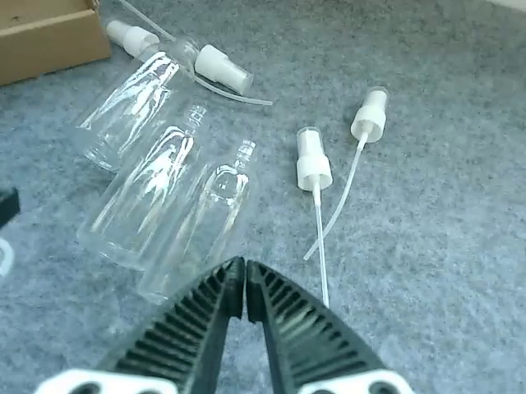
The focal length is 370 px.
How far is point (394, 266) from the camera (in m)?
0.24
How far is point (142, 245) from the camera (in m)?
0.23
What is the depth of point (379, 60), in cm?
31.8
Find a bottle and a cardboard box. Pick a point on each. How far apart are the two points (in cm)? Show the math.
Bottle: pixel (191, 248), depth: about 23.0 cm
Cardboard box: pixel (48, 36), depth: about 25.0 cm
Difference in the image plane: about 17.3 cm
Depth difference = 25.0 - 23.0 = 2.0 cm
Distance = sqrt(difference in the image plane^2 + depth difference^2) = sqrt(17.3^2 + 2.0^2) = 17.4 cm
